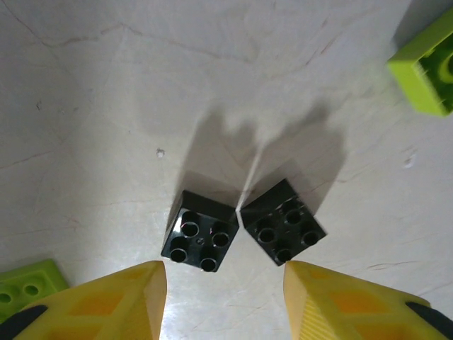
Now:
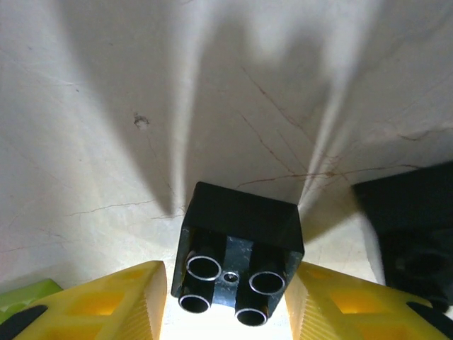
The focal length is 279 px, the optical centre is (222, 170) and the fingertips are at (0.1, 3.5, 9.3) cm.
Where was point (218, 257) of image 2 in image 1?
[198, 223]
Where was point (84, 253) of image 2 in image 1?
[91, 236]
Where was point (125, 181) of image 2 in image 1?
[139, 186]
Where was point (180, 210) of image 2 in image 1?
[169, 207]
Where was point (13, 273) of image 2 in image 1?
[21, 253]
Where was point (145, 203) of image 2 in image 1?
[148, 201]
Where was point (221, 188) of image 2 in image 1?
[196, 194]
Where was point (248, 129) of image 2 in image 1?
[216, 164]
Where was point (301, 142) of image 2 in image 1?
[241, 174]
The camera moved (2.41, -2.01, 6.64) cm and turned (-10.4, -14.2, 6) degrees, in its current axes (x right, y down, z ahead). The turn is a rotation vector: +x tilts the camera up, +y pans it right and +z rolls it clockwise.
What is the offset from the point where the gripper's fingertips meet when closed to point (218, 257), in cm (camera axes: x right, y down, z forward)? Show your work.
Match in image 1: (198, 223)
Lens distortion: small
Corrected for the turn = (198, 223) rotated by (10.4, 14.2, -6) degrees = (270, 170)
Shift in y = 170 − 257 = -87 px
Pixels from centre = 170 − 170 = 0 px
Depth = (focal length × move down − pixels from centre × move ahead) / shift = (279 × (-2.01) − 0 × 6.64) / (-87) = (-560.79 − 0) / (-87) = -560.79 / (-87) = 6.4 cm
Right of the camera = (x − centre x) × depth / focal length = (218 − 222) × 6.4 / 279 = -0.1 cm
Down from the camera = (y − centre y) × depth / focal length = (257 − 170) × 6.4 / 279 = 2.0 cm
From the fingertips = (right, down, depth) − fingertips = (-0.1, 2.0, 6.4) − (0.1, 3.5, 9.3) = (-0.2, -1.5, -2.9) cm
Between the fingers? no
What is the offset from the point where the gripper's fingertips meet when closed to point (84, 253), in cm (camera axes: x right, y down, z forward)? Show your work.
Match in image 1: (91, 236)
Lens distortion: small
Corrected for the turn = (91, 236) rotated by (10.4, 14.2, -6) degrees = (175, 190)
Shift in x = 175 − 84 = 91 px
Pixels from centre = 175 − 222 = -47 px
Depth = (focal length × move right − pixels from centre × move ahead) / shift = (279 × 2.41 − (-47) × 6.64) / 91 = (672.39 − (-312.08)) / 91 = 984.47 / 91 = 10.8 cm
Right of the camera = (x − centre x) × depth / focal length = (84 − 222) × 10.8 / 279 = -5.3 cm
Down from the camera = (y − centre y) × depth / focal length = (253 − 170) × 10.8 / 279 = 3.2 cm
From the fingertips = (right, down, depth) − fingertips = (-5.3, 3.2, 10.8) − (0.1, 3.5, 9.3) = (-5.4, -0.3, 1.5) cm
Between the fingers? no
